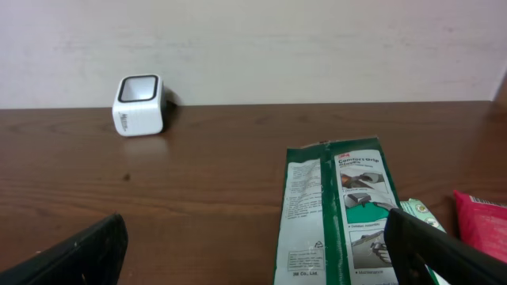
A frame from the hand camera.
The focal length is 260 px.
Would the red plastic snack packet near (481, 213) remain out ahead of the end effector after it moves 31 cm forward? No.
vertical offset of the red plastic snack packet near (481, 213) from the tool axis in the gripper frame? Down: 10.8 cm.
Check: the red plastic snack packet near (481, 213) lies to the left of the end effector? No.
